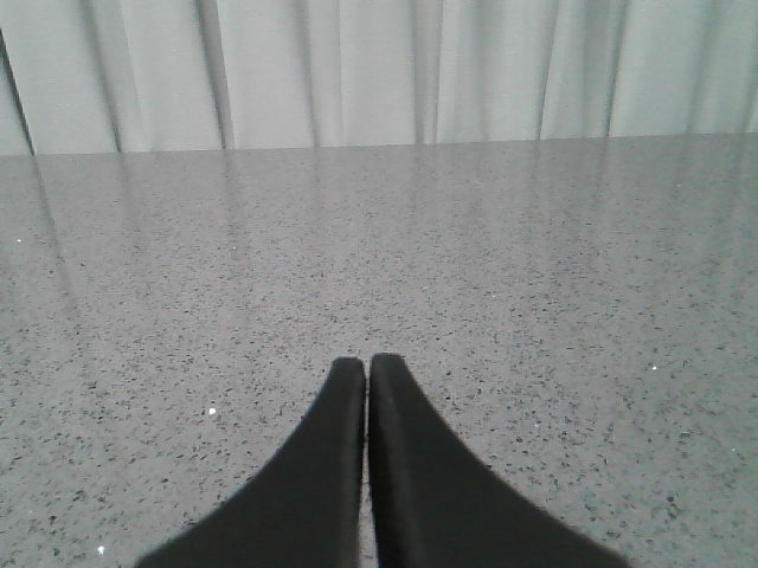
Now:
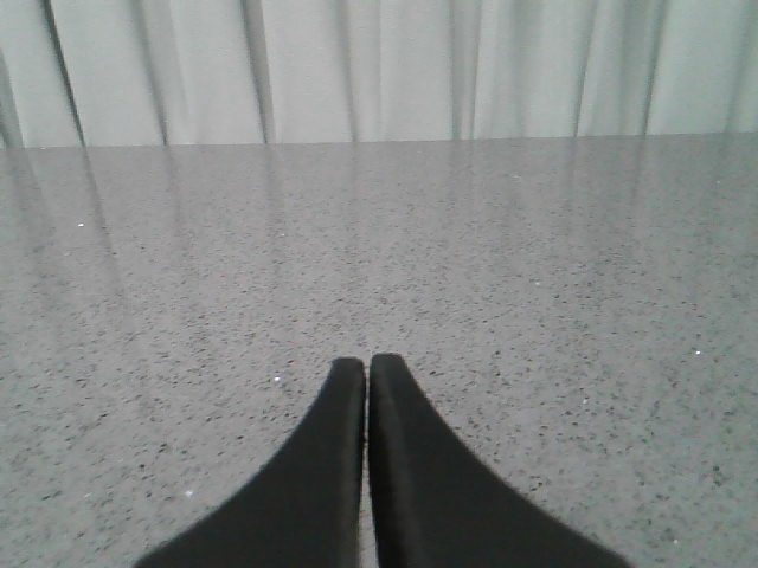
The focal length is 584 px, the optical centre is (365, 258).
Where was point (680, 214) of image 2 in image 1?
[640, 220]
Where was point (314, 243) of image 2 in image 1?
[266, 256]
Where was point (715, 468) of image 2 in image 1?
[670, 498]
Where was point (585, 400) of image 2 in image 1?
[537, 425]
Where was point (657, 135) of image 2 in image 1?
[619, 137]
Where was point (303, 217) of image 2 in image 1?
[257, 228]
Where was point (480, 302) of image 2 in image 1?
[433, 317]
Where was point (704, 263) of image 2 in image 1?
[662, 271]
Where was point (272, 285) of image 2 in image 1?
[218, 303]
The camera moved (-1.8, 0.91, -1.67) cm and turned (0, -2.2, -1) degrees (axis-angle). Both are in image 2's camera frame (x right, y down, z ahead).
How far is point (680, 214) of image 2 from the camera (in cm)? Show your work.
In image 1: (640, 220)
Lens distortion: small
Corrected for the turn = (640, 220) rotated by (0, 2.2, 1) degrees = (669, 224)
Disparity in x = 669 − 680 = -11 px
Pixels from centre = 669 − 365 = 304 px
Depth = (focal length × move right − pixels from centre × move ahead) / disparity = (584 × (-1.8) − 304 × (-1.67)) / (-11) = (-1051.2 − (-507.68)) / (-11) = -543.52 / (-11) = 49.4 cm
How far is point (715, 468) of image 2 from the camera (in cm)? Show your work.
In image 1: (670, 498)
Lens distortion: small
Corrected for the turn = (670, 498) rotated by (0, 2.2, 1) degrees = (695, 509)
Disparity in y = 509 − 468 = 41 px
Pixels from centre = 509 − 258 = 251 px
Depth = (focal length × move down − pixels from centre × move ahead) / disparity = (584 × 0.91 − 251 × (-1.67)) / 41 = (531.44 − (-419.17)) / 41 = 950.61 / 41 = 23.2 cm
